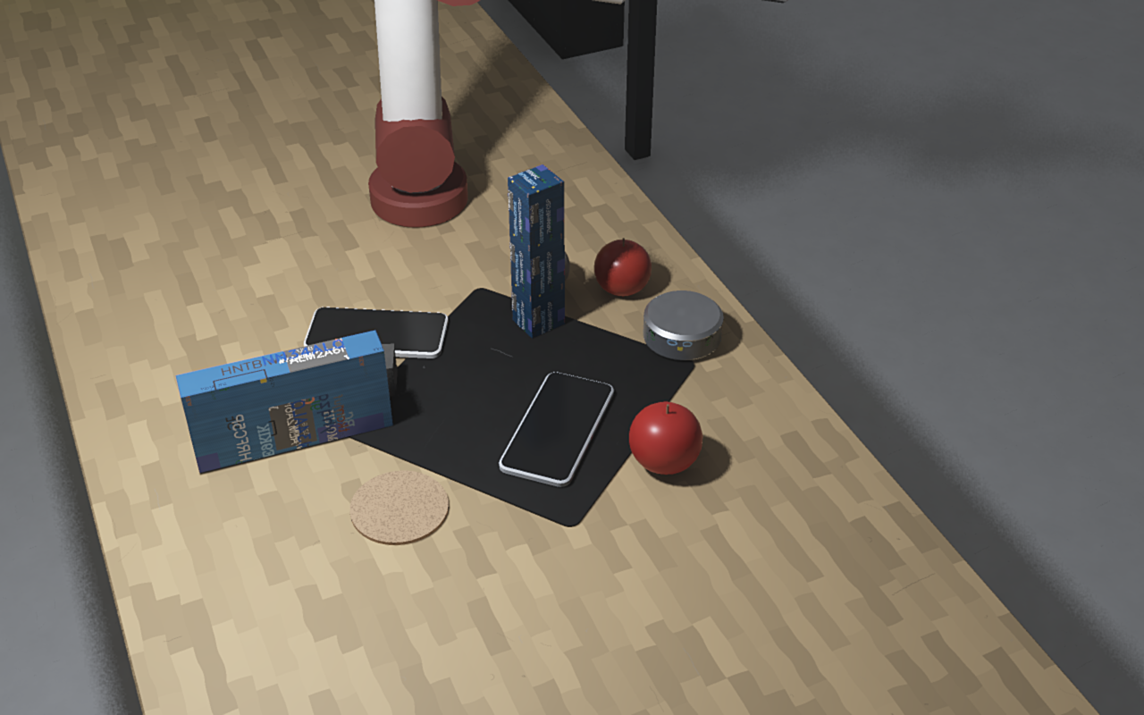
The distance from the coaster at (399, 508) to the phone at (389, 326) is 0.3 m.
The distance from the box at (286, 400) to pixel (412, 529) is 0.2 m.
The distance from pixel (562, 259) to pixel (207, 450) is 0.4 m.
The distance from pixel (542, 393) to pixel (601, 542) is 0.2 m.
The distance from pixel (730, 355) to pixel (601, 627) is 0.4 m.
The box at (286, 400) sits 1.3 m from the camera.
